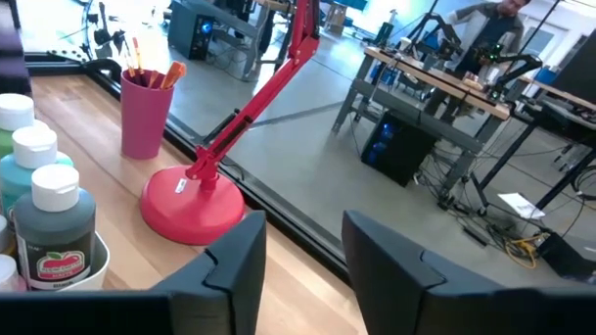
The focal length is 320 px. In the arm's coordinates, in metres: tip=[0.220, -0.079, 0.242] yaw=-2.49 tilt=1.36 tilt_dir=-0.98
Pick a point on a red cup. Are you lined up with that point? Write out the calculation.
Red cup: pixel (146, 121)
Going straight down, the gripper lands: below the image
Offset right in the image: about -0.175 m
Offset up in the image: about 0.367 m
Image right, in the arm's axes = (cos(yaw), sin(yaw)) = (cos(-2.49), sin(-2.49)) = (-0.795, -0.606)
Image up, in the arm's axes = (-sin(yaw), cos(yaw)) = (0.606, -0.795)
Move = offset right * image right + offset up * image up = -0.175 * (-0.795, -0.606) + 0.367 * (0.606, -0.795) = (0.362, -0.186) m
Target = tip + move = (0.220, -0.079) + (0.362, -0.186) = (0.582, -0.265) m
Length of the move = sqrt(0.362^2 + (-0.186)^2) = 0.407 m
Lined up (within 0.02 m)? 0.407 >= 0.02, so no
